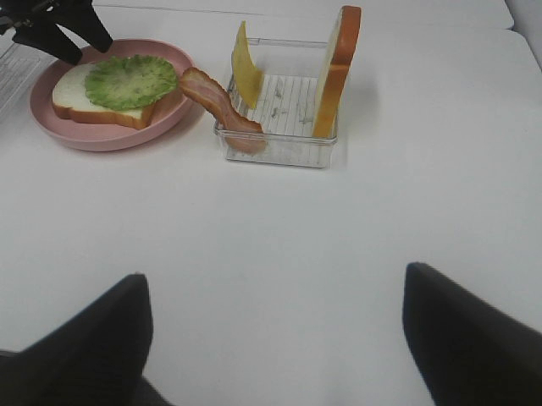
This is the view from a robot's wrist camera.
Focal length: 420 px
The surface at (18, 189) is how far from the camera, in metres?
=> 0.465
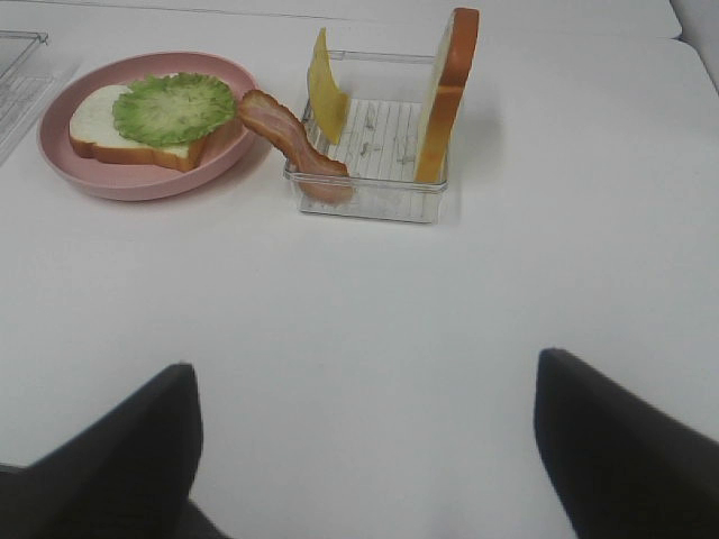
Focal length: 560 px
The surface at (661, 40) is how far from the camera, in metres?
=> 0.654
